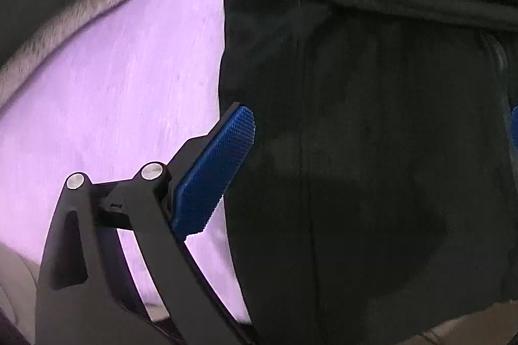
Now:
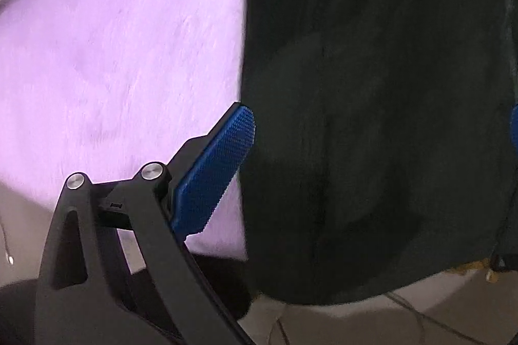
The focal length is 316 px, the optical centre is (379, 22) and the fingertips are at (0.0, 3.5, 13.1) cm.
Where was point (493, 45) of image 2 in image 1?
[488, 110]
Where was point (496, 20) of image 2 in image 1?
[491, 83]
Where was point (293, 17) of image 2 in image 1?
[269, 117]
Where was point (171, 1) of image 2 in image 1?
[151, 105]
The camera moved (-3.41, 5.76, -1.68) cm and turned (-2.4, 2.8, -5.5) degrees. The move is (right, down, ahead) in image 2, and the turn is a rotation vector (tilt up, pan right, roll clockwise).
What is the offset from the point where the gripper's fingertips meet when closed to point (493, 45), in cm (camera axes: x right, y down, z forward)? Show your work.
Match in image 1: (488, 110)
Lens distortion: too large to triangulate
Depth by eye ~ 29.4 cm
Right of the camera ~ 11.1 cm
Down from the camera ~ 2.2 cm
From the fingertips = (right, down, depth) - fingertips = (11.1, 2.2, 29.4) - (0.0, 3.5, 13.1) = (11.1, -1.3, 16.3) cm
Is that point where the fingertips would close? no
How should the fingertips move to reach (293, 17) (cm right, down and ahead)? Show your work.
Match in image 1: (269, 117)
Lens distortion: too large to triangulate
Depth by eye ~ 23.5 cm
Right of the camera = (x - centre x) * depth / focal length = (293 - 379) * 23.5 / 316 = -6.4 cm
Down from the camera = (y - centre y) * depth / focal length = (17 - 22) * 23.5 / 316 = -0.4 cm
From the fingertips = (right, down, depth) - fingertips = (-6.4, -0.4, 23.5) - (0.0, 3.5, 13.1) = (-6.4, -3.9, 10.4) cm
Is that point where the fingertips would close? no
